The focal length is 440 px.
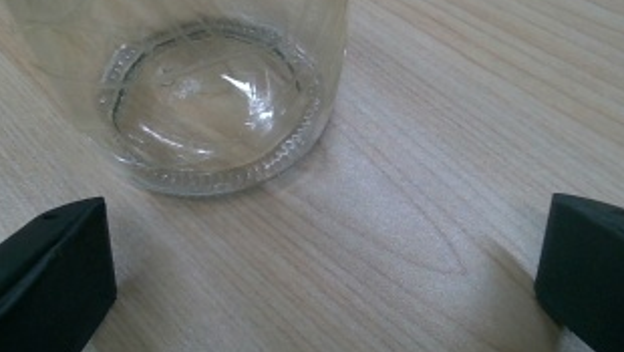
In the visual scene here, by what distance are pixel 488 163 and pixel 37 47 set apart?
130 millimetres

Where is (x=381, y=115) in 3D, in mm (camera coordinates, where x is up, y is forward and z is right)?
(16, 118, 18)

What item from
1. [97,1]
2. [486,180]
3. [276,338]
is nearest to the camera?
[276,338]

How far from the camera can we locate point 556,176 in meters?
0.11

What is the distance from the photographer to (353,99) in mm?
120

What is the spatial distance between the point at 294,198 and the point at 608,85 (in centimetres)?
9.4

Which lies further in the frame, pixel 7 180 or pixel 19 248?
pixel 7 180

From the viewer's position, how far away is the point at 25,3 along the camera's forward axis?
13.1cm

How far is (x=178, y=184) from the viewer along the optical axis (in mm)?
104

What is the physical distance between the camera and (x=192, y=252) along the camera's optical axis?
0.10m

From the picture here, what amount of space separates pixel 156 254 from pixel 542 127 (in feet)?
0.34

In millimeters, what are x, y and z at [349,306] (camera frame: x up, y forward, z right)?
(-28, 94, 8)

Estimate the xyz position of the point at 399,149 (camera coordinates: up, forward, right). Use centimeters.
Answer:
(0.7, 11.3, 2.2)

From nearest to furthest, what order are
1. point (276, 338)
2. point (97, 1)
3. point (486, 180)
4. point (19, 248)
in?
1. point (19, 248)
2. point (276, 338)
3. point (486, 180)
4. point (97, 1)

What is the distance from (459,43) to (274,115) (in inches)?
2.35

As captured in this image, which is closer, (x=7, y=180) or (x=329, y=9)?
(x=7, y=180)

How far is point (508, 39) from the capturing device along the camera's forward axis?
5.23 inches

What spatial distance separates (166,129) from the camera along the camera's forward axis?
0.11m

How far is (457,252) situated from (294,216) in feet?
0.12

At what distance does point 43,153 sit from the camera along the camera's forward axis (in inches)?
4.20

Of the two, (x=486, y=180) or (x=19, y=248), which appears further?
(x=486, y=180)

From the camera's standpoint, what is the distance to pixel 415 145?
114 mm
